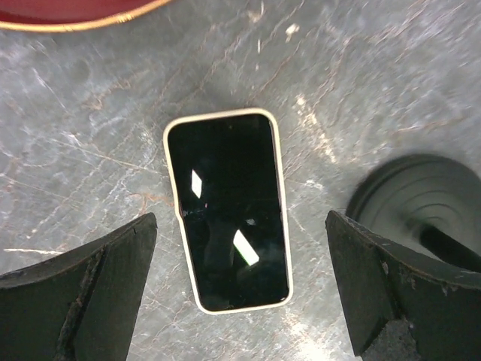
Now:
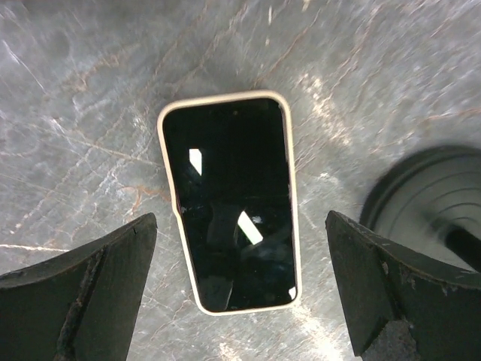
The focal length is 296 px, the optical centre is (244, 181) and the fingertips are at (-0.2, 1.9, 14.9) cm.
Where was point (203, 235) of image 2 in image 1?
[202, 236]
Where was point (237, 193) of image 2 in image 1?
[232, 198]
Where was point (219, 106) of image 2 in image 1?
[216, 121]
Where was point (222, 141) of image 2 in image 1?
[219, 151]
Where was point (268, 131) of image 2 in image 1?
[259, 142]
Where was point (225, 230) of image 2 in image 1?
[222, 232]
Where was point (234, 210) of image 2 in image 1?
[230, 214]
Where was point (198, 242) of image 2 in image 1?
[198, 243]
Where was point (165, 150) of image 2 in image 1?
[170, 160]
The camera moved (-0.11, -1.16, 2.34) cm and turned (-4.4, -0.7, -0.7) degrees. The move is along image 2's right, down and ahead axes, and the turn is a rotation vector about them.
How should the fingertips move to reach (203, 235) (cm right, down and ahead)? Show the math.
In image 1: (202, 236)
Lens distortion: small
Without the rotation = (202, 236) rotated by (4.4, 0.7, 0.7) degrees = (206, 212)
Parallax in y = 212 - 235 = -23 px
Pixels from centre = 212 - 181 = 31 px
Depth = (focal length * move down - pixels from centre * move ahead) / parallax = (296 * (-1.16) - 31 * 2.34) / (-23) = (-343.36 - 72.54) / (-23) = -415.9 / (-23) = 18.1 cm
Right of the camera = (x - centre x) * depth / focal length = (203 - 244) * 18.1 / 296 = -2.5 cm
Down from the camera = (y - centre y) * depth / focal length = (235 - 181) * 18.1 / 296 = 3.3 cm
Offset = (right, down, depth) - fingertips = (-2.5, 3.3, 18.1) - (-0.2, 1.9, 14.9) = (-2.3, 1.4, 3.2) cm
Between the fingers? no
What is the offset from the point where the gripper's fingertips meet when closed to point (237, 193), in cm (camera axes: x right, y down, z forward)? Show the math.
In image 1: (232, 198)
Lens distortion: small
Without the rotation = (232, 198) rotated by (4.4, 0.7, 0.7) degrees = (236, 175)
Parallax in y = 175 - 193 = -18 px
Pixels from centre = 175 - 181 = -6 px
Depth = (focal length * move down - pixels from centre * move ahead) / parallax = (296 * (-1.16) - (-6) * 2.34) / (-18) = (-343.36 - (-14.04)) / (-18) = -329.32 / (-18) = 18.3 cm
Right of the camera = (x - centre x) * depth / focal length = (237 - 244) * 18.3 / 296 = -0.4 cm
Down from the camera = (y - centre y) * depth / focal length = (193 - 181) * 18.3 / 296 = 0.7 cm
Offset = (right, down, depth) - fingertips = (-0.4, 0.7, 18.3) - (-0.2, 1.9, 14.9) = (-0.2, -1.2, 3.4) cm
Between the fingers? no
